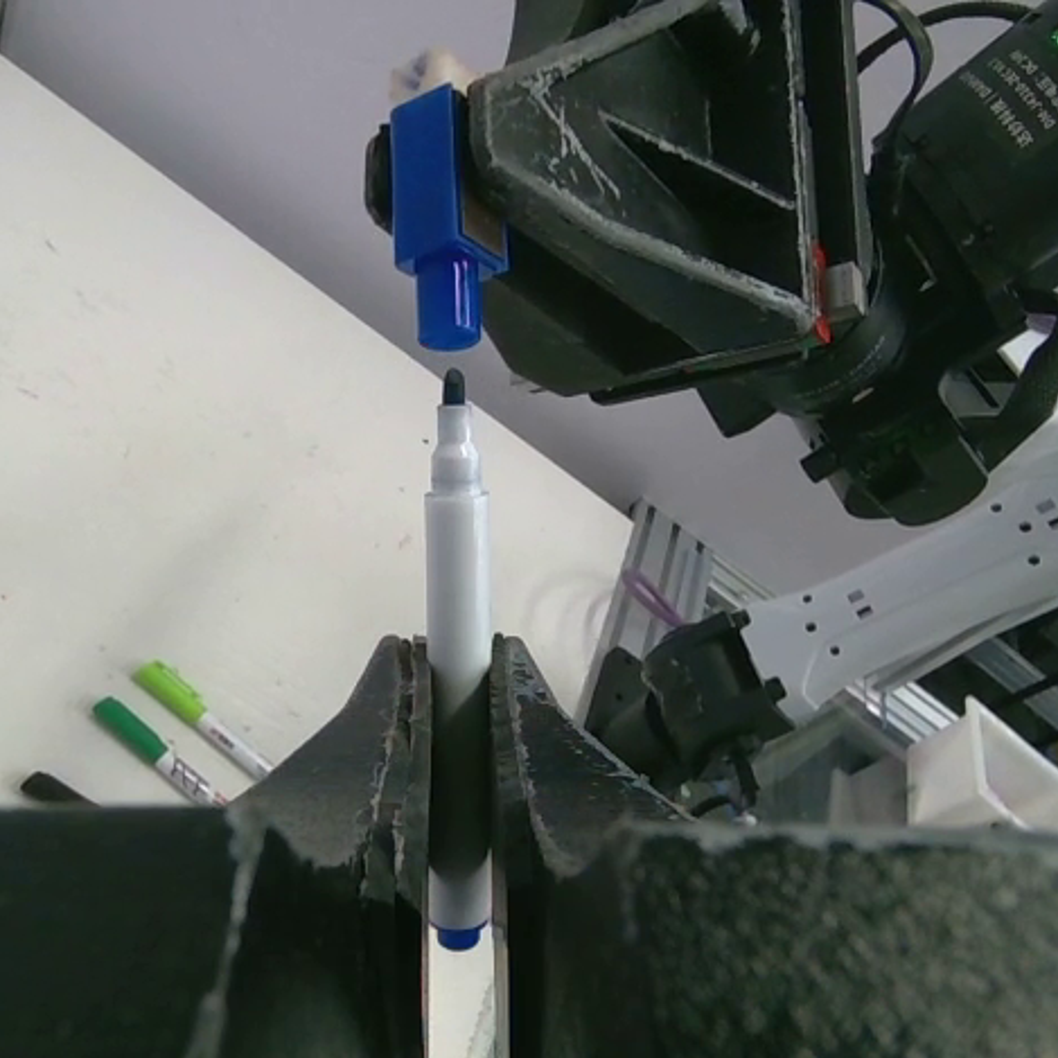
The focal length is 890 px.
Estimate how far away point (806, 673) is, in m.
0.496
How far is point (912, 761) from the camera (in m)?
0.802
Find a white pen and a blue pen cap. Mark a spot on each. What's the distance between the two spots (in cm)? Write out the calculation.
White pen: at (456, 506), depth ≈ 12.1 cm
Blue pen cap: at (447, 260), depth ≈ 11.8 cm
Gap in the image plane ≈ 3.3 cm
Depth gap = 12.1 - 11.8 = 0.3 cm
Distance = √(gap in the image plane² + depth gap²) = √(3.3² + 0.3²) = 3.3 cm
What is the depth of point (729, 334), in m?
0.162
